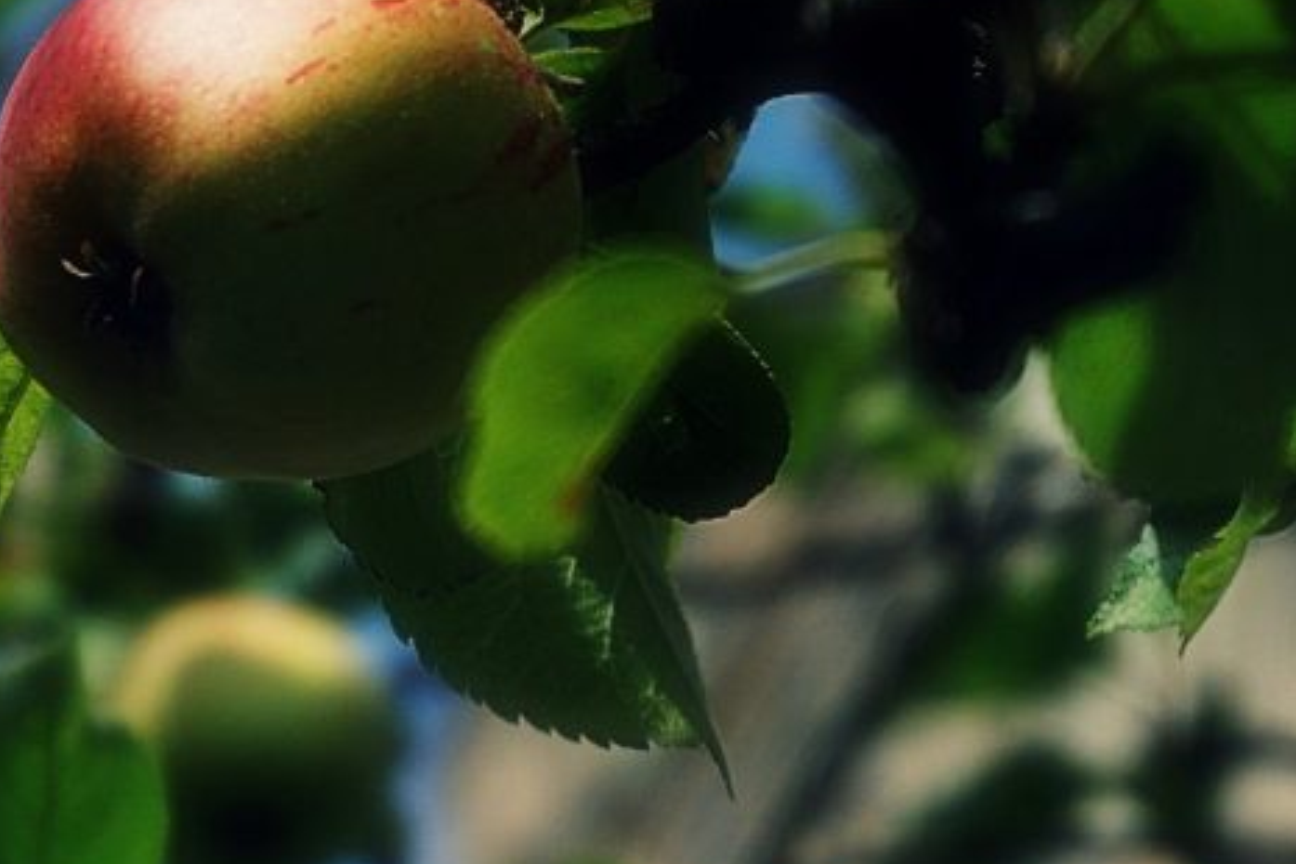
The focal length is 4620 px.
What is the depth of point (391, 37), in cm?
53.6
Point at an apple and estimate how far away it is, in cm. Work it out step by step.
Position in the image: (271, 196)
Edges: (6, 333), (530, 68)
Apparent span = √((530 − 6)² + (333 − 68)²) = 587 px
Real span ≈ 6.9 cm
Depth = focal length × real span / apparent span = 4620 × 6.9 / 587 = 54.3 cm
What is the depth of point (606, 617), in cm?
58.1
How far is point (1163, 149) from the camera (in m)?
0.478
